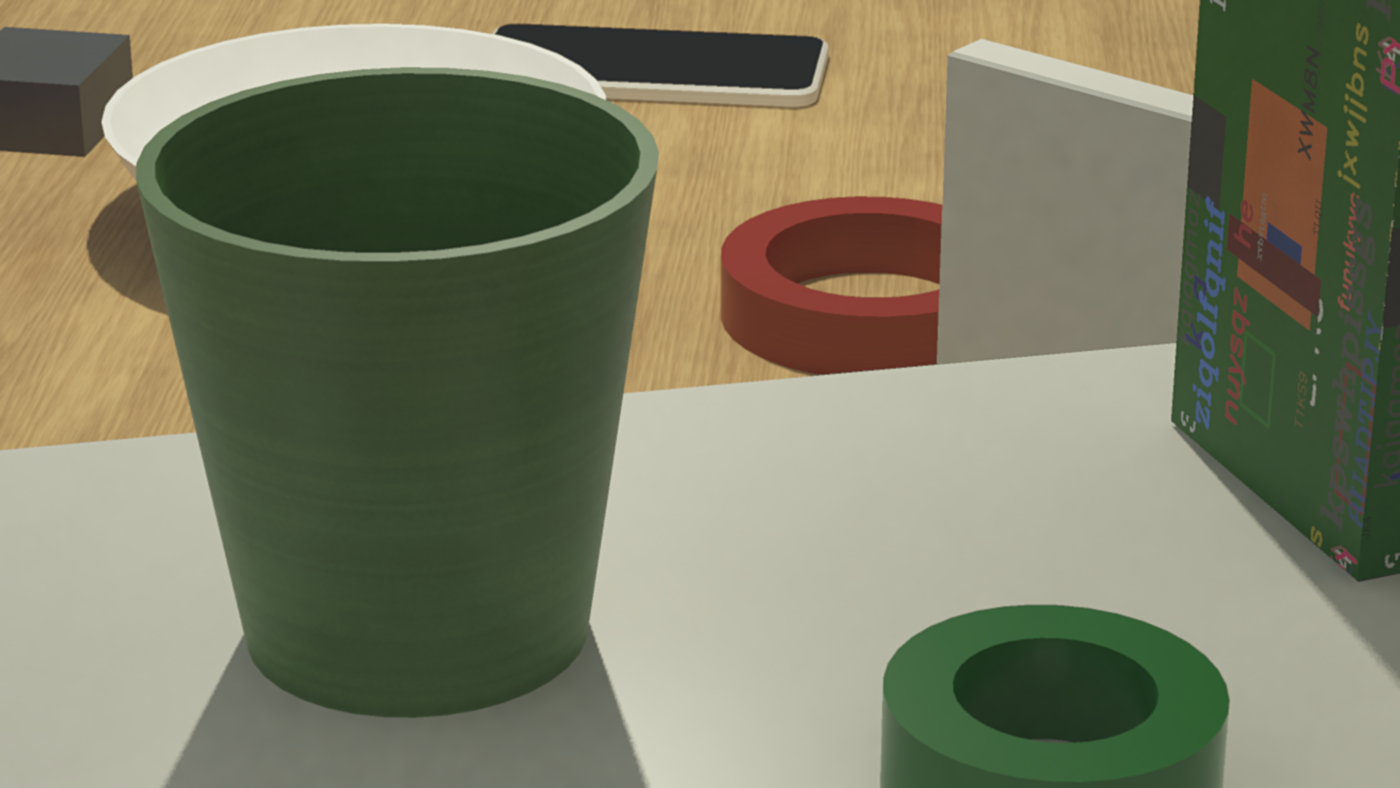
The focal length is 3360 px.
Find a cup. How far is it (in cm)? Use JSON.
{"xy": [406, 376], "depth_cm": 51.5}
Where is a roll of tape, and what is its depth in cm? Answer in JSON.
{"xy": [828, 249], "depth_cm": 123.7}
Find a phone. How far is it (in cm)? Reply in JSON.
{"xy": [688, 63], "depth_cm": 142.2}
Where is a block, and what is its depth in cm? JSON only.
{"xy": [58, 88], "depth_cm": 133.6}
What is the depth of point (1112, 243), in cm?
82.7
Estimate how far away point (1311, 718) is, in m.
0.55
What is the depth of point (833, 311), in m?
1.16
